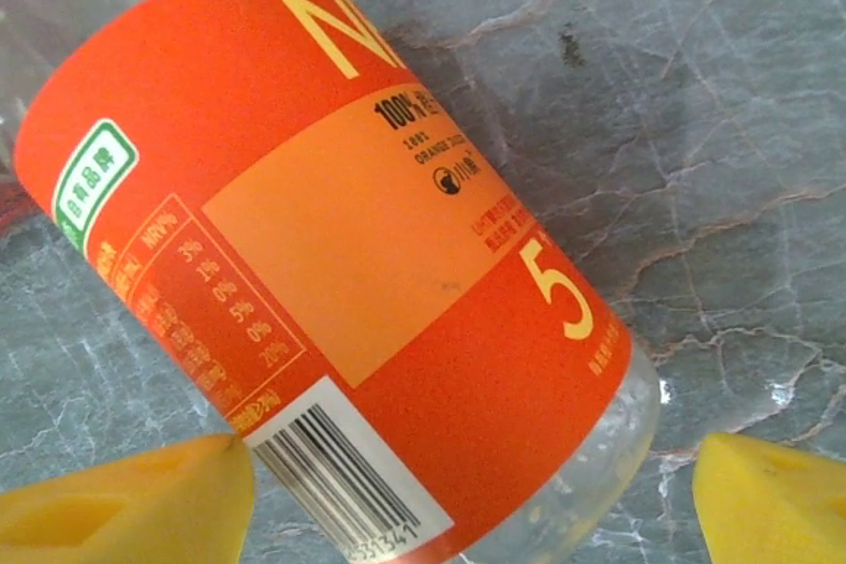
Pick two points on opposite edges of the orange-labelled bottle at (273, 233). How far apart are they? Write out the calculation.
Physical size: about 5.2 cm
Edge pixels: (155, 335), (433, 96)
Size in the image = sqrt((433 - 155)^2 + (335 - 96)^2) = 367 px
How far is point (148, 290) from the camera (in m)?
0.074
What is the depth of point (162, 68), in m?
0.071
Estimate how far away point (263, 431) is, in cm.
7.2
